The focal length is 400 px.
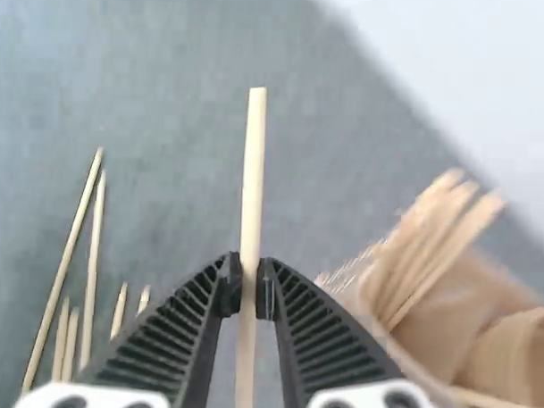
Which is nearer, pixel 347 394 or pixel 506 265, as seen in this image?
pixel 347 394

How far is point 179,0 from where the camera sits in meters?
0.427

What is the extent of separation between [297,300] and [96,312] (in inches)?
10.03

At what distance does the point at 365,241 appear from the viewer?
1.245 feet

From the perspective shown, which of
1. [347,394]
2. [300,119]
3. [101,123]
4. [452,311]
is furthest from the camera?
[300,119]

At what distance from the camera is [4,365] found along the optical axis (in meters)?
0.289

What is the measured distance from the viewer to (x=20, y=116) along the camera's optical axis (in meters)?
0.353

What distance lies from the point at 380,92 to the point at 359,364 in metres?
0.405

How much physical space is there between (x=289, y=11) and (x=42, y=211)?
1.075 ft

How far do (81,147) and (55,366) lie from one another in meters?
0.176

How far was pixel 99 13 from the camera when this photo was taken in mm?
402

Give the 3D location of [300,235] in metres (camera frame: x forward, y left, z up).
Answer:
(0.369, -0.026, -0.029)

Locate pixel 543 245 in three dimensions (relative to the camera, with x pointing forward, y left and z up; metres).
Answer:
(0.421, -0.287, -0.044)

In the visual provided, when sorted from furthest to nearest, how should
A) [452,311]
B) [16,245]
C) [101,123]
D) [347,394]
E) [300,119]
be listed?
[300,119]
[101,123]
[16,245]
[452,311]
[347,394]

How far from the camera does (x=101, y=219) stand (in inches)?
13.24

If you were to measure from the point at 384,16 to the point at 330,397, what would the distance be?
452mm

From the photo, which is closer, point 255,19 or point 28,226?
point 28,226

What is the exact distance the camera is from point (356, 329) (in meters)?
0.095

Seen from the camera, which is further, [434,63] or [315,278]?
[434,63]

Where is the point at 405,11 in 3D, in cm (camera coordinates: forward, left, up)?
(41.8, -13.9, 20.1)

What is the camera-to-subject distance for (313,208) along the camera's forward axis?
381 millimetres

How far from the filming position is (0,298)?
0.303 m

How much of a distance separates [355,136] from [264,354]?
23.3cm
